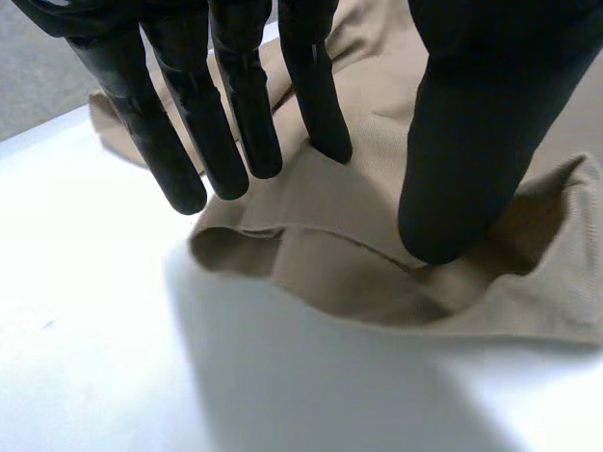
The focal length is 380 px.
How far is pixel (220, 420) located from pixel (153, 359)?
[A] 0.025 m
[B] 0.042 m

[B] 0.042 m

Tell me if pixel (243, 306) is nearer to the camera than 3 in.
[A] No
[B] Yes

[A] No

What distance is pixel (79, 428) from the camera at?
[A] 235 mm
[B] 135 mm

[B] 135 mm

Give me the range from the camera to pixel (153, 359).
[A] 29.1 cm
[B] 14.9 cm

[B] 14.9 cm

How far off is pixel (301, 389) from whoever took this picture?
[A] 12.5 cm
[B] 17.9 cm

[A] 12.5 cm

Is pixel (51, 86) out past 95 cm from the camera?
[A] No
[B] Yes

[A] No

